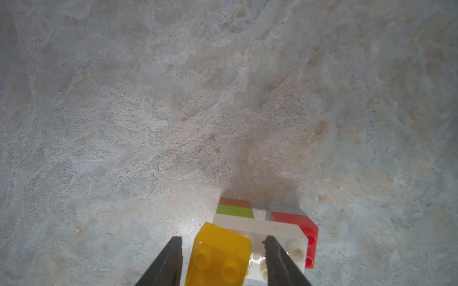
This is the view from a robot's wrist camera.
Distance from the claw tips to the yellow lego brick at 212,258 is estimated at 23 mm.
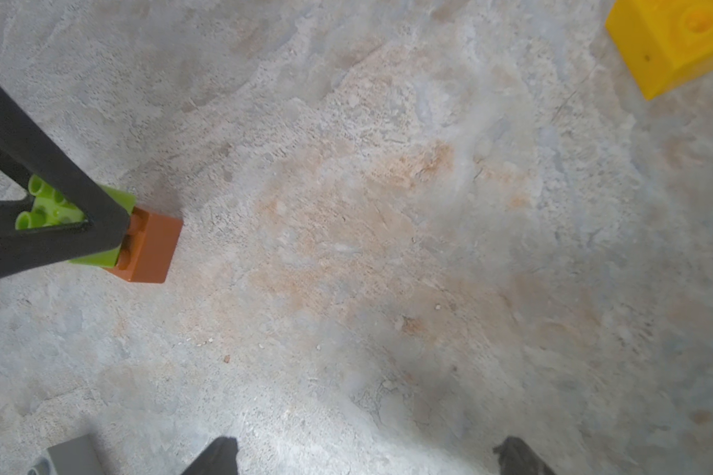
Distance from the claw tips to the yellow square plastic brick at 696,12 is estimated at 152 mm.
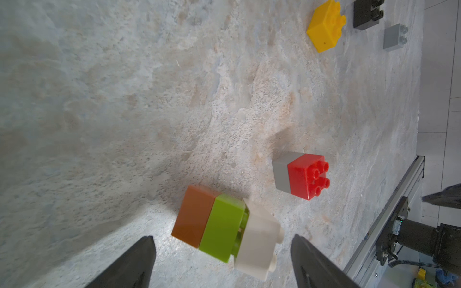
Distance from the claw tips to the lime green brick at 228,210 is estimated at 17 mm.
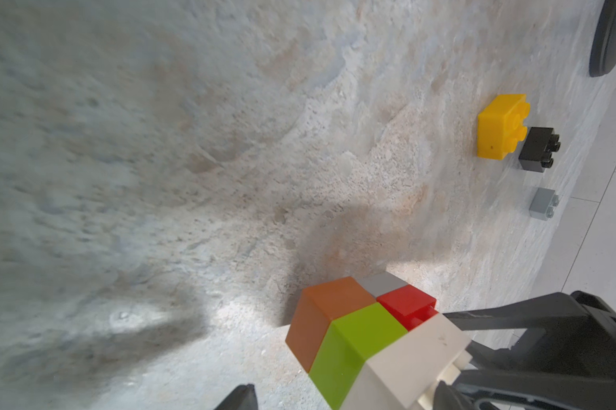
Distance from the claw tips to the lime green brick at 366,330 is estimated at 23 mm.
